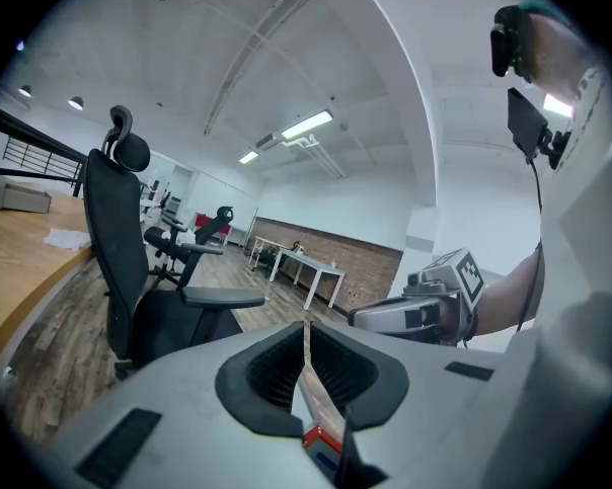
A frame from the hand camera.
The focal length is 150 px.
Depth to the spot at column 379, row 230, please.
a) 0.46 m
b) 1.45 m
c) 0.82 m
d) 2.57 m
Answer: d) 2.57 m
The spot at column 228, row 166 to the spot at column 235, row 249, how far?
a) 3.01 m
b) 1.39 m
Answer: a) 3.01 m
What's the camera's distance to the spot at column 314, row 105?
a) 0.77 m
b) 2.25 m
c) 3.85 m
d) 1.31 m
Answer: b) 2.25 m
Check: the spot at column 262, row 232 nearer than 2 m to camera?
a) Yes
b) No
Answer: b) No
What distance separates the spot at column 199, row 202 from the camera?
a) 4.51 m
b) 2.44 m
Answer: a) 4.51 m
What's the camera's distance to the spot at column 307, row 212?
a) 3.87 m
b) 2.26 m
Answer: a) 3.87 m
